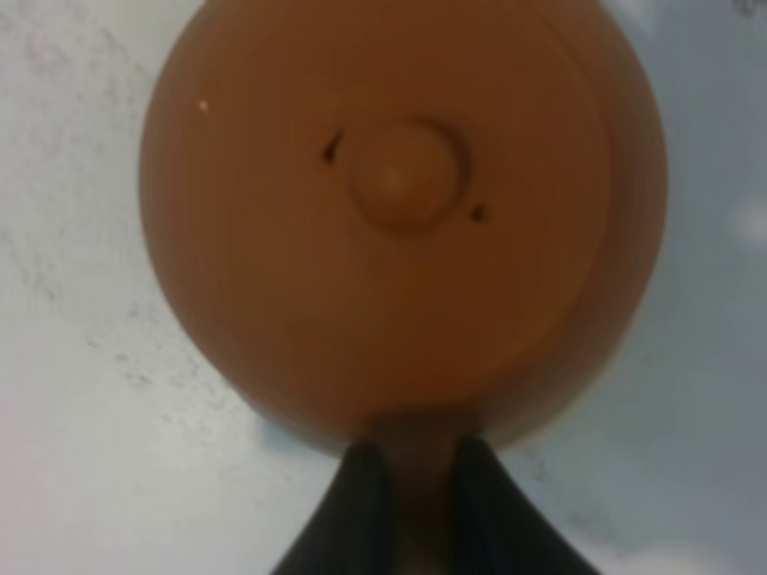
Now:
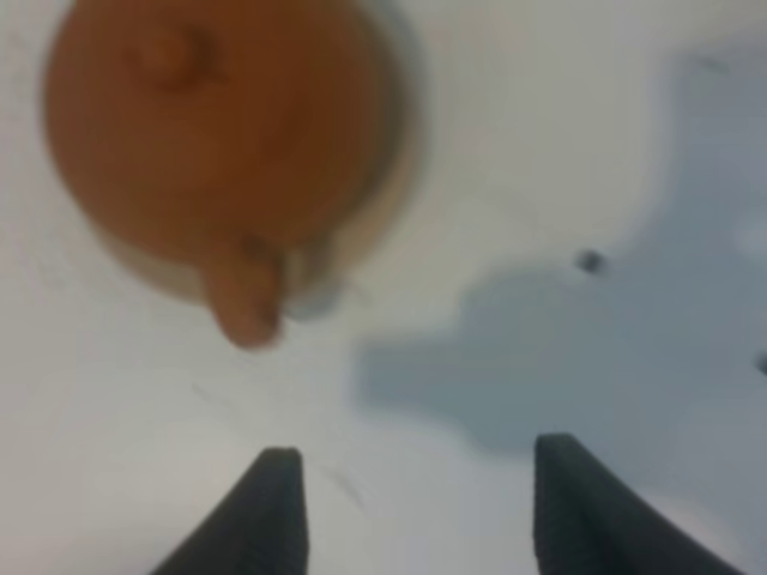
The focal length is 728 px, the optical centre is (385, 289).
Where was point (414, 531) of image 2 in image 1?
out of view
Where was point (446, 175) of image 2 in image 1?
[665, 332]
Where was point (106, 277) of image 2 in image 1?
[207, 391]
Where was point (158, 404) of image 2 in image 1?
[251, 559]
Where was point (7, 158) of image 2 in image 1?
[99, 219]
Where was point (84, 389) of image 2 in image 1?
[161, 527]
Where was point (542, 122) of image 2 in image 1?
out of view
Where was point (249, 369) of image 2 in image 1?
hidden
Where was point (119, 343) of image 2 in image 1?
[212, 476]
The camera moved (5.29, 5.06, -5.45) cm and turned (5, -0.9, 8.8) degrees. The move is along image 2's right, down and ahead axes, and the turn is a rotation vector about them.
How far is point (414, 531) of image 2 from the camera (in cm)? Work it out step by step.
Match in image 1: out of view, so can't triangulate
Depth ≈ 23.3 cm
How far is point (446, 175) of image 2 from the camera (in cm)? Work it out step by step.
Match in image 1: (665, 332)
Lens distortion: small
Corrected for the turn = (665, 332) rotated by (-5, 0.9, -8.8) degrees = (688, 351)
Parallax in x = 688 - 446 = 242 px
Pixels from centre = 688 - 385 = 303 px
Depth = (focal length * move right - pixels from centre * move ahead) / parallax = (728 * 5.29 - 303 * (-5.45)) / 242 = (3851.12 - (-1651.35)) / 242 = 5502.47 / 242 = 22.7 cm
